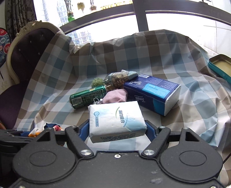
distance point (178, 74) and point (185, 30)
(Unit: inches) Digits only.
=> 20.5
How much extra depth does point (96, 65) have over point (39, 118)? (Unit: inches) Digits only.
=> 10.5
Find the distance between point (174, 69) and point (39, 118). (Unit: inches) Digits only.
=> 26.6
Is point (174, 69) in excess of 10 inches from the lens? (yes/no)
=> Yes.
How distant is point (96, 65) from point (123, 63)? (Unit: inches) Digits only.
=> 6.5
